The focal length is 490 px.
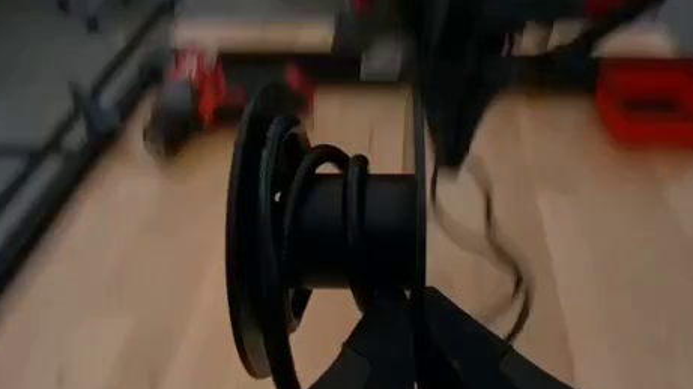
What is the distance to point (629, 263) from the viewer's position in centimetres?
41.0

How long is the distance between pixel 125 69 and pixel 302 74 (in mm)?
1949

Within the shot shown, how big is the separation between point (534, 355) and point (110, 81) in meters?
2.299

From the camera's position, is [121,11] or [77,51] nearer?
[77,51]

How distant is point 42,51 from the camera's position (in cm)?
246.2

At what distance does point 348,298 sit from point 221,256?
0.413ft

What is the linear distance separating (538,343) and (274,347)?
31.1cm

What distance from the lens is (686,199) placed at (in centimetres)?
46.4

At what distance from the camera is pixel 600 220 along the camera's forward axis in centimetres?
45.1

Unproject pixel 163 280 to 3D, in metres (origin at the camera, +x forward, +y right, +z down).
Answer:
(0.428, -0.160, 0.075)

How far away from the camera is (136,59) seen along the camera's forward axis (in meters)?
2.368

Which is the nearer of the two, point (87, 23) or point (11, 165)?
point (11, 165)

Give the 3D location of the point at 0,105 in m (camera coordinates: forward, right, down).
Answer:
(2.128, -1.454, -0.370)

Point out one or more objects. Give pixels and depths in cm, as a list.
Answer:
- black spool [323, 227]: 11.4 cm

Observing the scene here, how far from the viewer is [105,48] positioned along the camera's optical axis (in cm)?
246.8

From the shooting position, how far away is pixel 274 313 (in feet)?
0.354

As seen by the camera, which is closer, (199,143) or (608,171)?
(608,171)

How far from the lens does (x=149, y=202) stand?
504 mm
